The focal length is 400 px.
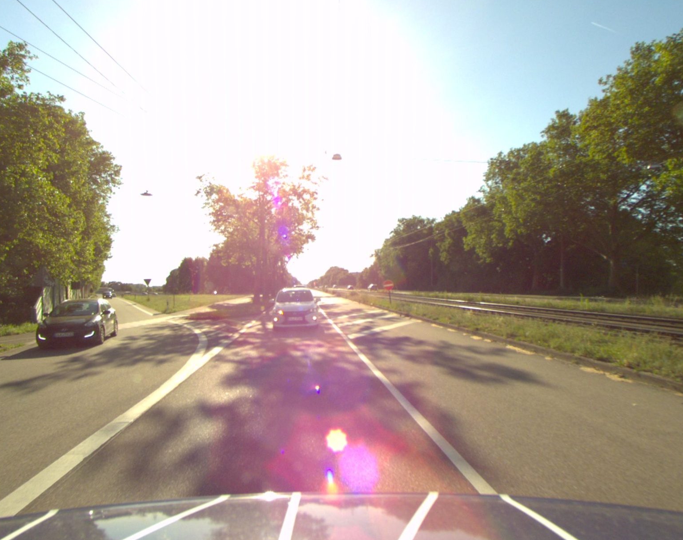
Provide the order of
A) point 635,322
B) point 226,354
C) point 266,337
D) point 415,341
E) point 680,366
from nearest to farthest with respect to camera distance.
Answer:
point 680,366, point 226,354, point 415,341, point 266,337, point 635,322

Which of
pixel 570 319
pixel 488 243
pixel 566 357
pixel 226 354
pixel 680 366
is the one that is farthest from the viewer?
pixel 488 243

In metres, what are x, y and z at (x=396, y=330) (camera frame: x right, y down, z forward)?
(1.81, 2.14, 14.37)

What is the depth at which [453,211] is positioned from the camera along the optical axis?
8128 cm

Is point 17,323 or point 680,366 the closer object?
point 680,366

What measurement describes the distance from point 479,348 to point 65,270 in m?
23.5

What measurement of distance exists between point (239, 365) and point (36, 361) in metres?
6.00

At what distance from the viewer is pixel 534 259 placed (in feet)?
177

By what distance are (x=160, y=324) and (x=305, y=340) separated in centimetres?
1172

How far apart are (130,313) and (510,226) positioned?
3701cm

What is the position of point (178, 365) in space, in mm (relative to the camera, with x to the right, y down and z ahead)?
(-3647, 2116, 8545)

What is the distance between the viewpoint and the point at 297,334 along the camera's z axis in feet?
45.6

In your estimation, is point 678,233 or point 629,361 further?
point 678,233

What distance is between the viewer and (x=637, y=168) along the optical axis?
3335cm

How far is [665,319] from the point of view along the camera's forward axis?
16128mm

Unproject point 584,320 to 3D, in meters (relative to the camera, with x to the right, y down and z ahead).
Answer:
(9.06, 1.98, 16.40)

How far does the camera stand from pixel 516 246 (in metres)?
53.3

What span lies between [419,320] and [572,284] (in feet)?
134

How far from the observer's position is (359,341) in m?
11.8

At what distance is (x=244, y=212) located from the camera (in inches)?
1133

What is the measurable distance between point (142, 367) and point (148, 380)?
1.44m

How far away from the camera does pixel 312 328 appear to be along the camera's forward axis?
15.8 meters

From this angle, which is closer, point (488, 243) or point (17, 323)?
point (17, 323)
